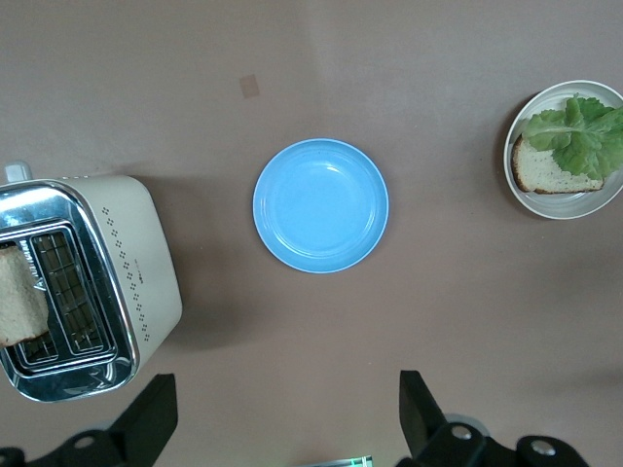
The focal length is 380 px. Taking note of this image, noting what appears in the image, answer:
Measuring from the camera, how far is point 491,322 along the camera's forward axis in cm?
62.1

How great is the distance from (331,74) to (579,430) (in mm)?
742

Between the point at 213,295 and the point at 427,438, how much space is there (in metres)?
0.525

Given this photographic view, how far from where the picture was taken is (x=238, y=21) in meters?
0.522

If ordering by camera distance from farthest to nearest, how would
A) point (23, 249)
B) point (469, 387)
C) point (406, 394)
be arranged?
point (469, 387)
point (23, 249)
point (406, 394)

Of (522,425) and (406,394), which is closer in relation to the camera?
(406,394)

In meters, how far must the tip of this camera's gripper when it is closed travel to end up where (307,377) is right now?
0.499

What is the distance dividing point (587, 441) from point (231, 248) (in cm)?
71.4

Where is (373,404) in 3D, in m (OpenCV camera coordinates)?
(0.101, 0.287, 0.646)

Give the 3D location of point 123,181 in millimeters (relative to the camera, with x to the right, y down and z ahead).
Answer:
(-257, -75, 503)

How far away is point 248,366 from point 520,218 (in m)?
0.498

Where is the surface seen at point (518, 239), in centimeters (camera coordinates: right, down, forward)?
(32.3, 0.4, 59.5)

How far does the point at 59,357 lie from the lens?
0.423 m

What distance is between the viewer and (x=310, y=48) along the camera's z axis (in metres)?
0.531

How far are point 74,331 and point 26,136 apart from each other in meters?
0.316

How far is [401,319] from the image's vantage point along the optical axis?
616mm

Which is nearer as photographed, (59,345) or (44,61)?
(59,345)

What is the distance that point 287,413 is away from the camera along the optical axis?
64.5 centimetres

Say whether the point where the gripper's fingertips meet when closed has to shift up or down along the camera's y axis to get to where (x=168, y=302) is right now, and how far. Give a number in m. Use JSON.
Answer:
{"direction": "down", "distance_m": 0.029}

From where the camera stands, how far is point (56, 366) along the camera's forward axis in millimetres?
423

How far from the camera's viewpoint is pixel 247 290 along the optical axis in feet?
1.967

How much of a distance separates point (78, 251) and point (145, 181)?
192 millimetres

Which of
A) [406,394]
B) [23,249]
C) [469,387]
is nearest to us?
[406,394]

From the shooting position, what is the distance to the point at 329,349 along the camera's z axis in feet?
2.046

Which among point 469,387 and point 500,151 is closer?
point 500,151

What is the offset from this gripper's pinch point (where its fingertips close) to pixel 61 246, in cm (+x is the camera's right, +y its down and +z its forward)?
(-26.5, -5.2, 24.3)

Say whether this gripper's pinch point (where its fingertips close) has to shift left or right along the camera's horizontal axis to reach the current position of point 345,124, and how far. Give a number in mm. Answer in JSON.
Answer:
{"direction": "right", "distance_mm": 55}
